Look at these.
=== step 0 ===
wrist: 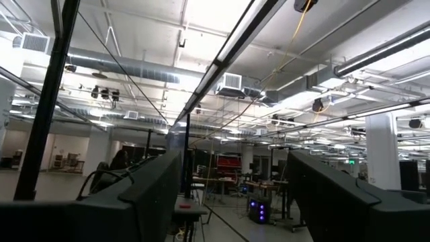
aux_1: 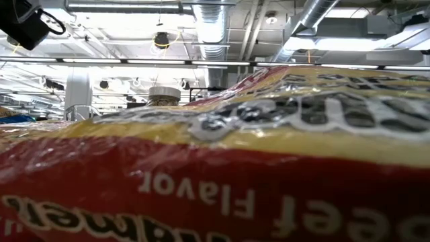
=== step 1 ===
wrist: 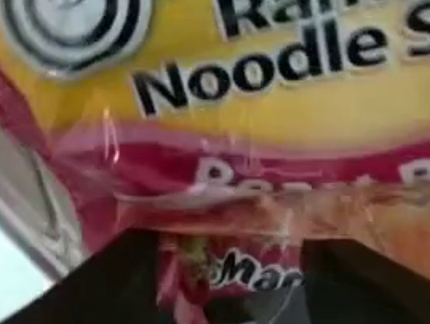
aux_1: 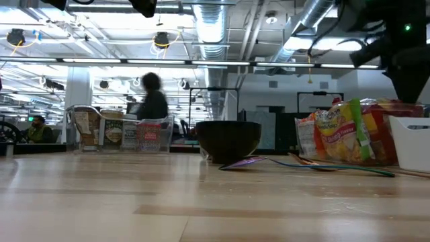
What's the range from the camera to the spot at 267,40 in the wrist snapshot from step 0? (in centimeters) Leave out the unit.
317
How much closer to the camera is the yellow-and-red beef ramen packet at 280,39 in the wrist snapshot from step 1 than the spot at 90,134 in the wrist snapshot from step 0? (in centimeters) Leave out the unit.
502
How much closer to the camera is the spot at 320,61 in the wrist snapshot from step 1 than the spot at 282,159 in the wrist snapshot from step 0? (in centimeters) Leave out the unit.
562
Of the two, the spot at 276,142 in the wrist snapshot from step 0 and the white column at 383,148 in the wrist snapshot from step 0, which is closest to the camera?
white column at 383,148 in the wrist snapshot from step 0
